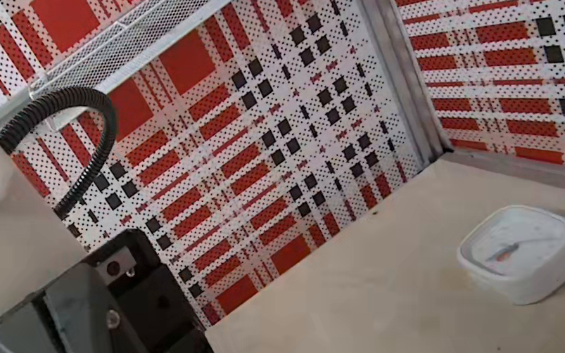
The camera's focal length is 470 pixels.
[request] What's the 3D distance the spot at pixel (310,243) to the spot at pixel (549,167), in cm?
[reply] Close to 33.7 cm.
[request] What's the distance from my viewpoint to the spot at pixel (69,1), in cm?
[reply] Around 62.3 cm.
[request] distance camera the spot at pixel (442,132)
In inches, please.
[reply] The camera is 35.4 in from the spot at pixel (442,132).
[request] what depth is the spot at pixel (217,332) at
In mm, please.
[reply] Roughly 714 mm from the viewpoint.
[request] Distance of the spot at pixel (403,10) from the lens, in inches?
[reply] Approximately 31.7 in.
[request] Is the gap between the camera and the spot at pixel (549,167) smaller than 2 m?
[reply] Yes.
